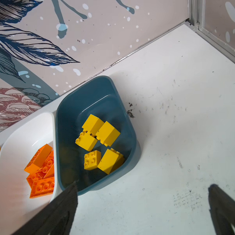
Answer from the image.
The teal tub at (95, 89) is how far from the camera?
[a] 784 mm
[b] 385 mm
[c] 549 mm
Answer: b
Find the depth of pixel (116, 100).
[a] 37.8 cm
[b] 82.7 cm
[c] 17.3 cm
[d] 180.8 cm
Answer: a
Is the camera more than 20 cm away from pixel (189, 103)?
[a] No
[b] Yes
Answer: b
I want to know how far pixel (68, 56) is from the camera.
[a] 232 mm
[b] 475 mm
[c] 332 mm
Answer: b
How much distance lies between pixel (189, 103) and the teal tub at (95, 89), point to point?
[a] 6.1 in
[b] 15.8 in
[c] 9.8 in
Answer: c
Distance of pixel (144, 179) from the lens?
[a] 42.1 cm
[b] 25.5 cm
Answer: b
